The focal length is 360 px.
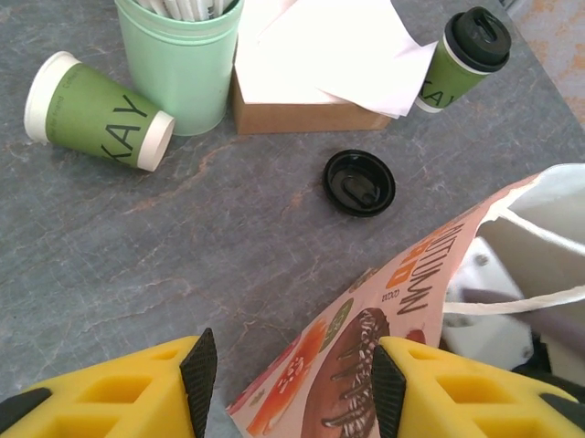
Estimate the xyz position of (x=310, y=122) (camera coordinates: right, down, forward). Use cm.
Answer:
(2.8, -12.1, 44.6)

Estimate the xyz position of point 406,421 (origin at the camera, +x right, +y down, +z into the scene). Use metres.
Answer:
(0.023, 0.039, 0.069)

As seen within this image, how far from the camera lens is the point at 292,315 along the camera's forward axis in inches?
14.69

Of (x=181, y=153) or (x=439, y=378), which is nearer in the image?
(x=439, y=378)

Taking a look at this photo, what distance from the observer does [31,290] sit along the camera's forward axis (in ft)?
1.050

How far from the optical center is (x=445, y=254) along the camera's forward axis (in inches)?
5.81

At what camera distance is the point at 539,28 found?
70.5 centimetres

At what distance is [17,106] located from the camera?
1.237 feet

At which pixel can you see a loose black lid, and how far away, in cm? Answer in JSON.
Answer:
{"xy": [358, 182], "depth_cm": 44.9}

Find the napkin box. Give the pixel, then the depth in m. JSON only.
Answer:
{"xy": [302, 114], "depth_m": 0.427}

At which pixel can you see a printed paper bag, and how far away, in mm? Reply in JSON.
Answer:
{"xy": [411, 282], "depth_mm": 153}

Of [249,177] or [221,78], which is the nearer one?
[221,78]

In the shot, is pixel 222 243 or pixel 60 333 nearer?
pixel 60 333

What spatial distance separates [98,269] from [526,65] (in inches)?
29.89

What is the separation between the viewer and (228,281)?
36.9cm

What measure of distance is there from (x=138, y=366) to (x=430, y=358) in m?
0.061

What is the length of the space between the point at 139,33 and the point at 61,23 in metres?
0.216

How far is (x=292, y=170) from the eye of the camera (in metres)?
0.436

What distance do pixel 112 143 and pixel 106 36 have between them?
196mm

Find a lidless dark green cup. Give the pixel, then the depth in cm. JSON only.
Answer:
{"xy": [97, 110], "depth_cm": 32.1}

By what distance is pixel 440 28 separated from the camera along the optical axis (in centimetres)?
61.8

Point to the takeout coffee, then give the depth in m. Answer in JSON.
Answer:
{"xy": [462, 56], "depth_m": 0.433}
